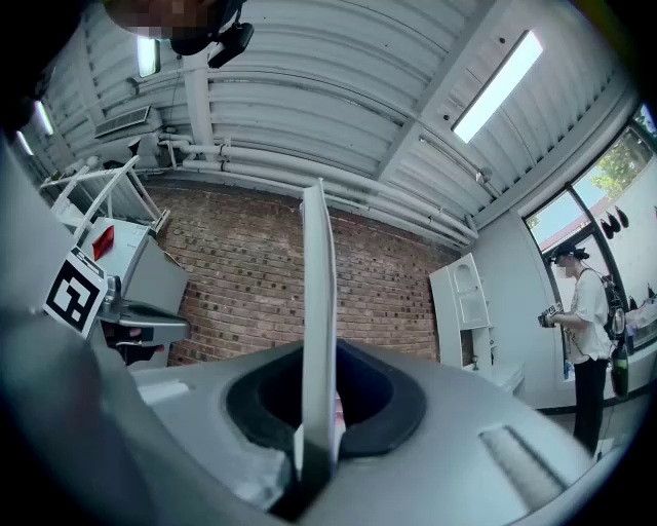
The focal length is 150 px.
| depth of point (326,140) (meters) | 1.29 |
| depth of point (424,284) (meters) | 1.59 |
| depth of point (252,234) (meters) | 1.24 |
| depth of point (431,261) (meters) | 1.80 |
| depth of point (257,225) (meters) | 1.29 |
| depth of point (427,166) (meters) | 1.41 |
